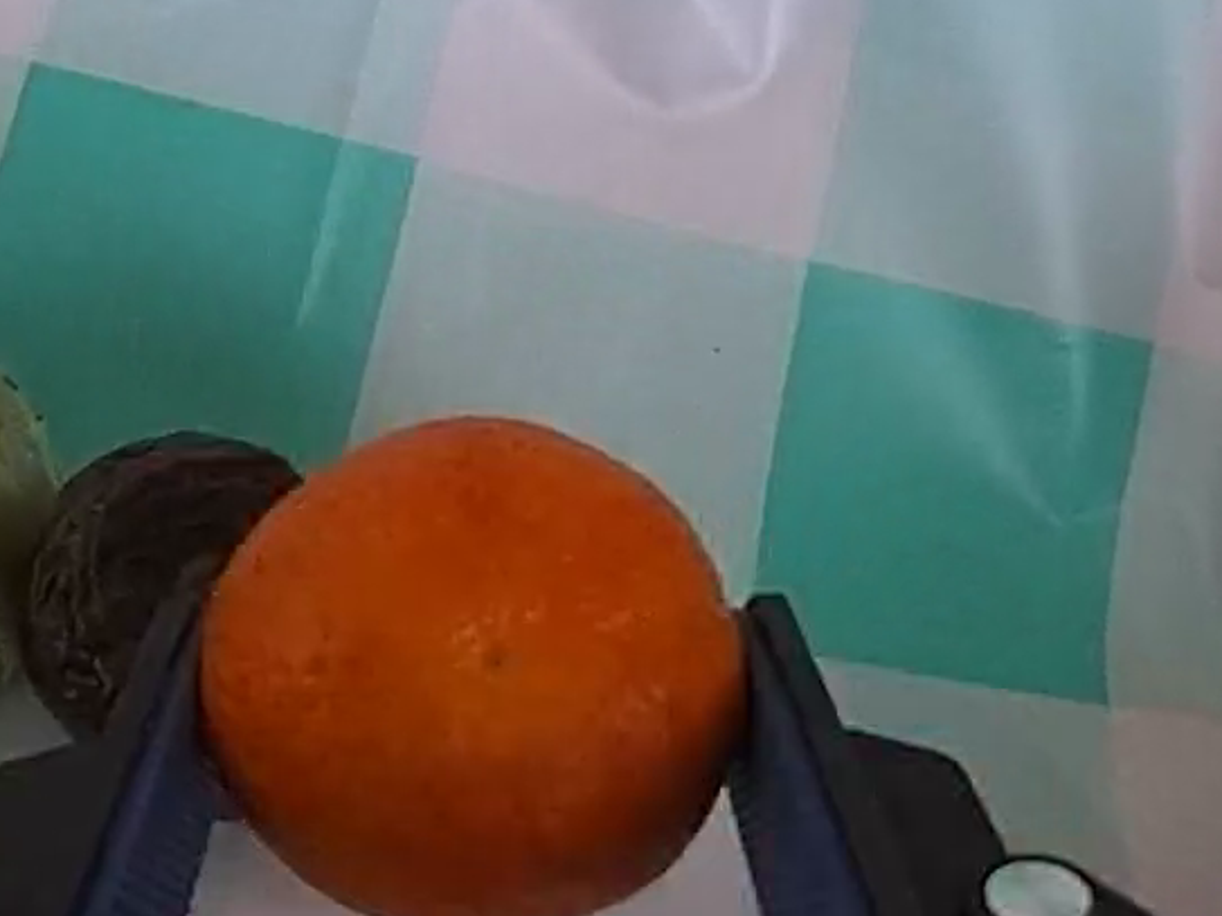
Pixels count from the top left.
Which piece, right or left, would the orange fruit located at <466, 660> land in if the picture were sliced top to bottom at a point between the dark round fruit located at <154, 518> and the orange fruit located at <466, 660>? right
Which side of the dark round fruit located at <154, 518>, right or left from the camera's view, is farther from the orange fruit located at <466, 660> for a hand to reach in? left
